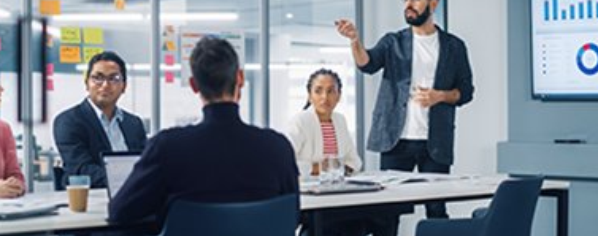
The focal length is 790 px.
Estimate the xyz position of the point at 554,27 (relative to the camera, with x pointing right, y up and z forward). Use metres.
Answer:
(1.59, 0.56, 4.96)

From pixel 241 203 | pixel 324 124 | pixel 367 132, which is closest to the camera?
pixel 241 203

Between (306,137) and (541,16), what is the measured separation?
188 centimetres

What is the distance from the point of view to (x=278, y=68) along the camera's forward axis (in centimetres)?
564

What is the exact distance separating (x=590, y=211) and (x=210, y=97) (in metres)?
3.43

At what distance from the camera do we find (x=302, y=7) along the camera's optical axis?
19.0ft

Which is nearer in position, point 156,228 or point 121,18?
point 156,228

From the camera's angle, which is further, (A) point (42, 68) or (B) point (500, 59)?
(B) point (500, 59)

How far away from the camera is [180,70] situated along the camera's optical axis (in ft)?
16.9

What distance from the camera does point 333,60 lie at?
19.4ft

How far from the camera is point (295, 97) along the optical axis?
5.72 meters

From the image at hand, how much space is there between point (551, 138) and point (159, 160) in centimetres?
357

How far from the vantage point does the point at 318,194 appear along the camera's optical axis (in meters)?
2.90

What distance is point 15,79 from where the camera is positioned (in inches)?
175

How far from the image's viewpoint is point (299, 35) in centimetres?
575

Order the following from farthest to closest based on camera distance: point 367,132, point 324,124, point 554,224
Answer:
1. point 367,132
2. point 554,224
3. point 324,124

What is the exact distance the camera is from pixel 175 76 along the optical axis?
511 cm

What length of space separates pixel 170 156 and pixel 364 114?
13.2ft

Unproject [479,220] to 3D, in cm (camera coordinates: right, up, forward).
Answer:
(62, -35, 274)

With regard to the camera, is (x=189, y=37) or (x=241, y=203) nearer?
(x=241, y=203)

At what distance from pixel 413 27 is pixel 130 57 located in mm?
1770

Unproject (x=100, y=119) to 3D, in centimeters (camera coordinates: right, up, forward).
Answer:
(-92, -1, 364)

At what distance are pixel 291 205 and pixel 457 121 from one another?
355 centimetres
